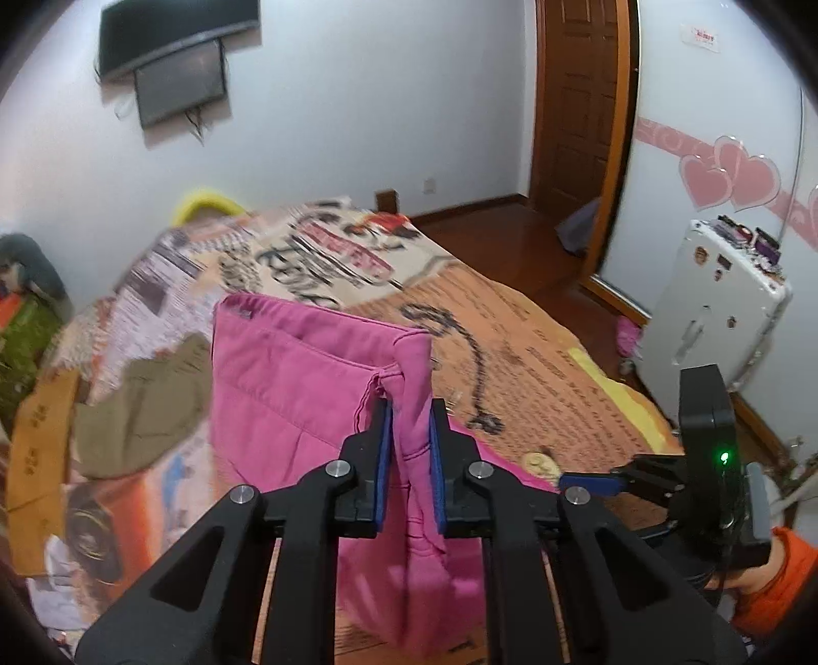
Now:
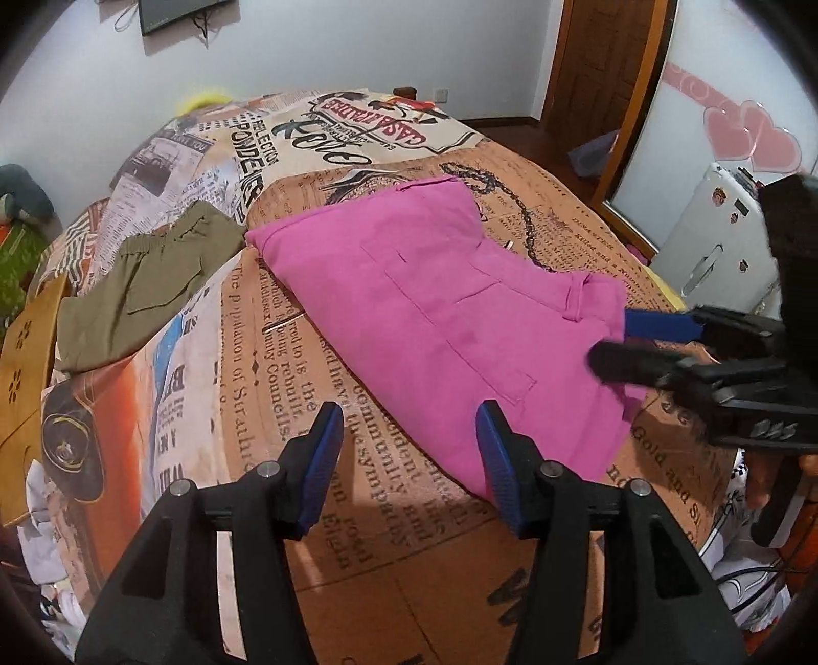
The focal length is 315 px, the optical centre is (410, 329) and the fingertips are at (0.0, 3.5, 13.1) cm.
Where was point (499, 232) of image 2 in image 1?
[450, 380]
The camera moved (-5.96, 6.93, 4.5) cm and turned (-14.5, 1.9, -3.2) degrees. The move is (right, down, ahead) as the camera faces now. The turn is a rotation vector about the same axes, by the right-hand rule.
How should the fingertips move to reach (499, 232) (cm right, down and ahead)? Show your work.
Match in image 1: (450, 380)
Lens distortion: too large to triangulate
Estimated depth ≈ 29.9 cm
Right of the camera ≈ 9.0 cm
Down from the camera ≈ -9.8 cm
Offset = (right, down, depth) - fingertips = (9.0, -9.8, 29.9) - (0.0, 3.5, 13.1) = (9.0, -13.3, 16.8) cm
Between the fingers? no
